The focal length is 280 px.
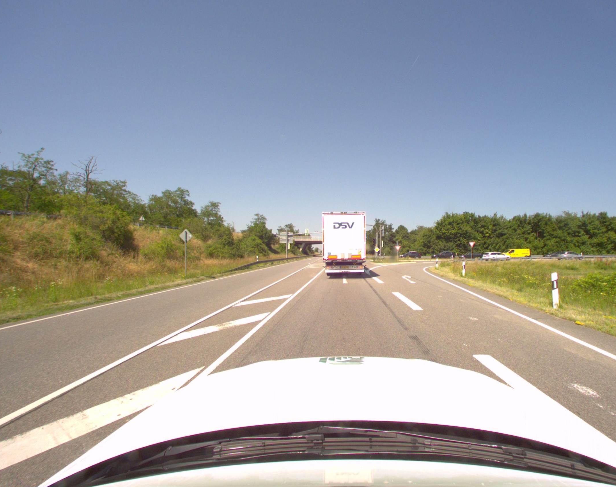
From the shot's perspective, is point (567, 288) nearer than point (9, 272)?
Yes

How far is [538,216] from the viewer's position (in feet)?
191

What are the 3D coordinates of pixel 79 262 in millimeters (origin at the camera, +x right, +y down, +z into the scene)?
(-11887, 992, 16112)

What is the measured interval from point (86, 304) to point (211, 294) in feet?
11.6

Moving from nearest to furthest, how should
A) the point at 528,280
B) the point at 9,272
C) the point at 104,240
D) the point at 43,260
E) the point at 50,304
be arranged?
the point at 50,304, the point at 528,280, the point at 9,272, the point at 43,260, the point at 104,240

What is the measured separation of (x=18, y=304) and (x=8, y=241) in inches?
269

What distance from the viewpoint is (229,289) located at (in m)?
12.4

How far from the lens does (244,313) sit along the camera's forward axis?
7.07 m

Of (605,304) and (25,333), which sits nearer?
(25,333)

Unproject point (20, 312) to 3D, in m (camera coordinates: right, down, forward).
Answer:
(-7.34, 1.79, 8.04)

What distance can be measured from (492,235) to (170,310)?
65197 millimetres

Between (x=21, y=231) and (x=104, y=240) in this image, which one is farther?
(x=104, y=240)

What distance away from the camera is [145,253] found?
857 inches

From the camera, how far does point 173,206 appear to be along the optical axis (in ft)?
246

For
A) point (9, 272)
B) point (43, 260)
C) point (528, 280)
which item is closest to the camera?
point (528, 280)

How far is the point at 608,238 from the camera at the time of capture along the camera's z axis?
52.7m

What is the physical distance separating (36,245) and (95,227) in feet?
16.7

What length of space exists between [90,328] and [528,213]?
76.0 metres

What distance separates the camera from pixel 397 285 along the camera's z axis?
12.1 meters

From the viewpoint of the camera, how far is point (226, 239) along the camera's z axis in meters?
39.8

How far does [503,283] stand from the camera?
1322cm

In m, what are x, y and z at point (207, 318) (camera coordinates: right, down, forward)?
(-2.26, 1.72, 6.69)

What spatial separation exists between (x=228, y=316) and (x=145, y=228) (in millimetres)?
28920
